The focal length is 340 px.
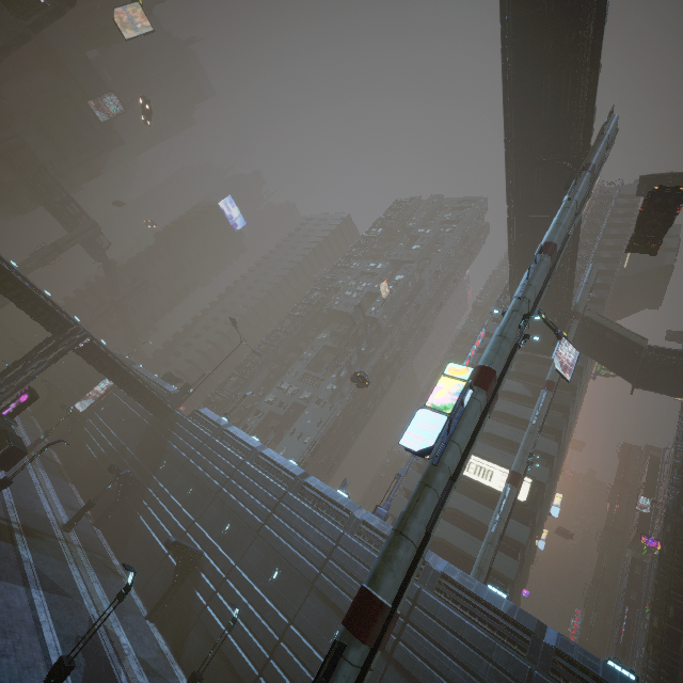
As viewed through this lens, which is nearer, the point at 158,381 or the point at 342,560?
the point at 342,560

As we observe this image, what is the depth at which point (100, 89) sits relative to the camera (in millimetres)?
76750

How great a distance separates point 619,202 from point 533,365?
125 feet

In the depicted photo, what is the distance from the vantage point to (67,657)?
12.2 m

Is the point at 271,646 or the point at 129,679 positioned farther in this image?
the point at 271,646

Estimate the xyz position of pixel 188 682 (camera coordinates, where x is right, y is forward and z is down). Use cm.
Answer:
(-755, 1683, 1680)

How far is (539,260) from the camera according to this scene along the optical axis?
1703cm

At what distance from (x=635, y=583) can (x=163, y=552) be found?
52657 mm

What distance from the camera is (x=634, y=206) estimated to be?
55.5 meters

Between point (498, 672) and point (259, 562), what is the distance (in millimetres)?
15676

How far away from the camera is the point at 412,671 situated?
17750mm

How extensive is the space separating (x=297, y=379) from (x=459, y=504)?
32.3 meters

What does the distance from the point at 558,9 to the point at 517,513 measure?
3838 cm

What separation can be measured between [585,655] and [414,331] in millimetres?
50942

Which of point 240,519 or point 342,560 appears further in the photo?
point 240,519

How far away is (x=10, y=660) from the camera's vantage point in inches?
550

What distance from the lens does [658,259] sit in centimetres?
5053

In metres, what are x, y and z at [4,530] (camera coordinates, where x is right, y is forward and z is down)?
(-20.98, 21.28, 11.80)

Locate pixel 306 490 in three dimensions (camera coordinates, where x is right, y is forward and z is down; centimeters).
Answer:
(-282, 2773, 1209)

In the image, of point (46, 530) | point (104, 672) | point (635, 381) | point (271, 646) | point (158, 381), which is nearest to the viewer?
point (104, 672)

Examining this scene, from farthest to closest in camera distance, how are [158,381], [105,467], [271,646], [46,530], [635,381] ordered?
[158,381]
[105,467]
[635,381]
[46,530]
[271,646]

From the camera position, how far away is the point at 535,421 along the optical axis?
88.9 ft

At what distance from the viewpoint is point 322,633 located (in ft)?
66.9
